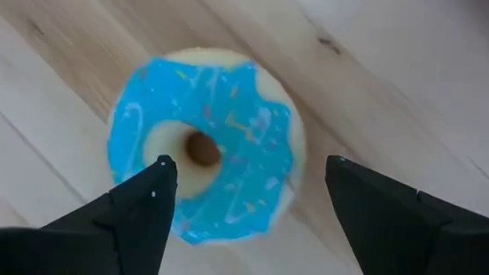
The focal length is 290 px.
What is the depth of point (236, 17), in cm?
12.3
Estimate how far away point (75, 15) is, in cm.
13.9
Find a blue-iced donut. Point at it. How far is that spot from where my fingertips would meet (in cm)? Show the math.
Where the fingertips would meet: pixel (251, 167), depth: about 10.9 cm
Blue-iced donut: pixel (201, 90), depth: about 10.4 cm
Ahead = object depth - fingertip depth = 10.4 - 10.9 = -0.5 cm
Right of the fingertips: about -1.8 cm
Down from the fingertips: about -2.9 cm
Total distance = sqrt(ahead^2 + right^2 + down^2) = sqrt((-0.5)^2 + (-1.8)^2 + (-2.9)^2) = 3.4 cm
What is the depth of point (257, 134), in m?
0.103
